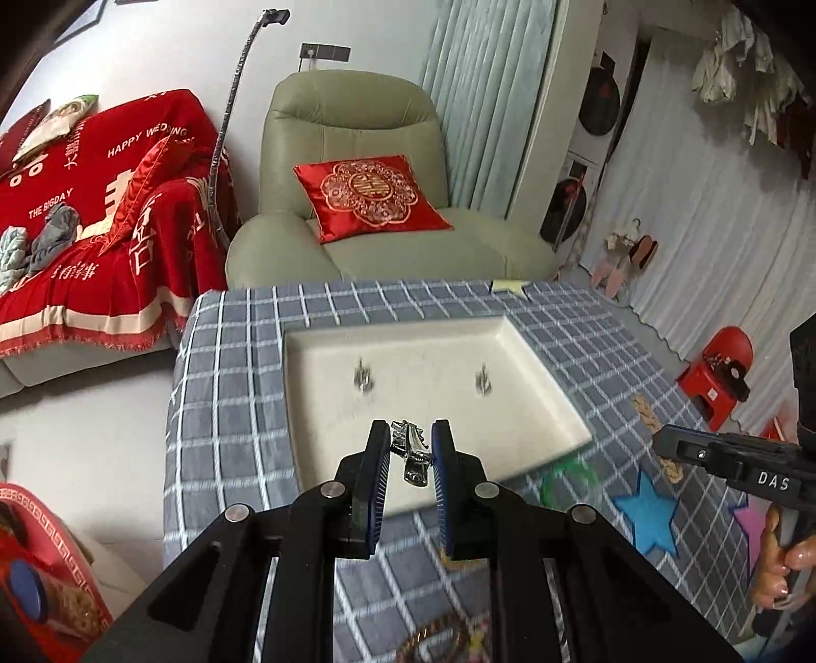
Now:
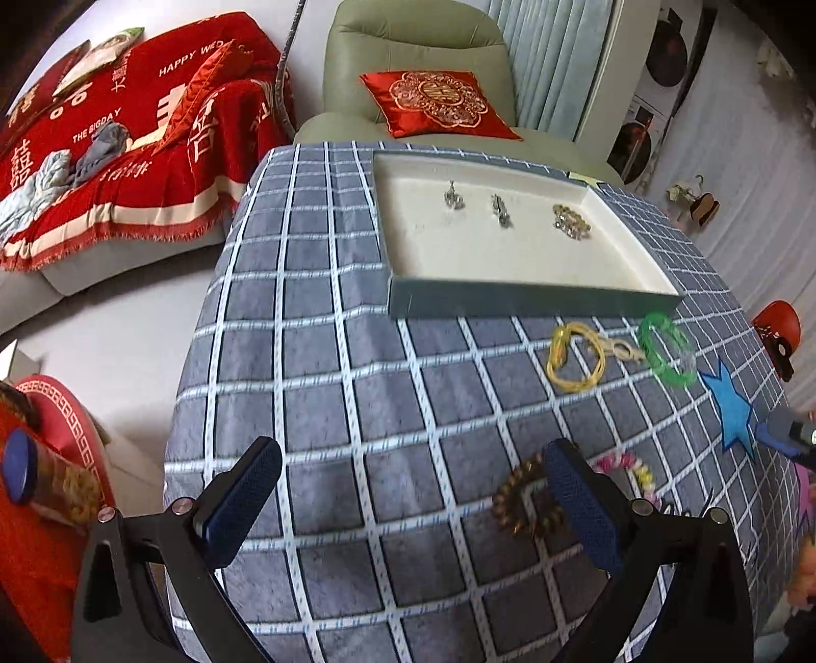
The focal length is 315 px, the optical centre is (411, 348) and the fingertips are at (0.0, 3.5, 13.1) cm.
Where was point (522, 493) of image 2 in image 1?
[419, 648]
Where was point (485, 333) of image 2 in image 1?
[387, 531]
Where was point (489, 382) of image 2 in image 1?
[390, 573]
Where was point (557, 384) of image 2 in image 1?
[450, 564]
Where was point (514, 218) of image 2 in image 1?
[424, 385]
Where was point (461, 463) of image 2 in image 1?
[372, 633]
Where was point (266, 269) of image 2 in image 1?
[206, 478]
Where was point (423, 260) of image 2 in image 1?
[333, 465]
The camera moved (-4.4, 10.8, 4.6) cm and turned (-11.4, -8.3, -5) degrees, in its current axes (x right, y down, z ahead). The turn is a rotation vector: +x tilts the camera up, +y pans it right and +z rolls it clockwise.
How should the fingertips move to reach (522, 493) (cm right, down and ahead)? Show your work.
Match in image 1: (419, 648)
Lens distortion: too large to triangulate
Depth: about 14.1 cm
Right of the camera: about 5.6 cm
Down from the camera: about 7.3 cm
Offset = (right, down, depth) - fingertips = (5.6, 7.3, 14.1) - (0.0, 3.5, 13.1) = (5.6, 3.8, 1.0) cm
Would the fingertips close on that exact spot? no
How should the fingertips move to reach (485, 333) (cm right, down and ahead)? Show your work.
Match in image 1: (387, 531)
Lens distortion: too large to triangulate
Depth: about 19.9 cm
Right of the camera = (x - centre x) * depth / focal length = (485 - 411) * 19.9 / 315 = 4.7 cm
Down from the camera = (y - centre y) * depth / focal length = (333 - 348) * 19.9 / 315 = -0.9 cm
Offset = (right, down, depth) - fingertips = (4.7, -0.9, 19.9) - (0.0, 3.5, 13.1) = (4.7, -4.4, 6.8) cm
Would the fingertips close on that exact spot? no
